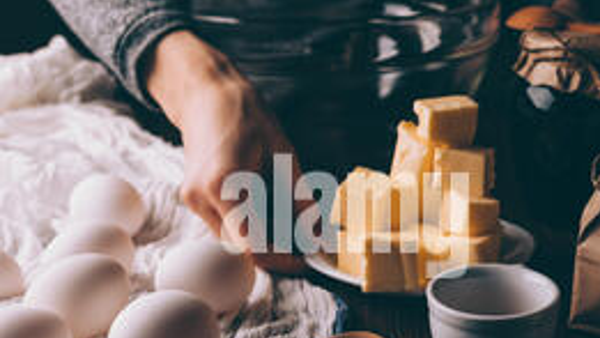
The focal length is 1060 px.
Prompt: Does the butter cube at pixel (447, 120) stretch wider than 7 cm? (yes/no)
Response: No.

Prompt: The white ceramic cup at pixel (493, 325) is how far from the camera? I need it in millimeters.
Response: It's roughly 494 mm from the lens.

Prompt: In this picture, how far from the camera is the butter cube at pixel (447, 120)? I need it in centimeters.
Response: The camera is 60.3 cm from the butter cube at pixel (447, 120).

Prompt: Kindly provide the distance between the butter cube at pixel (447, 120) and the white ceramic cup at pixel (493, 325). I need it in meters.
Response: I'd say 0.154 m.

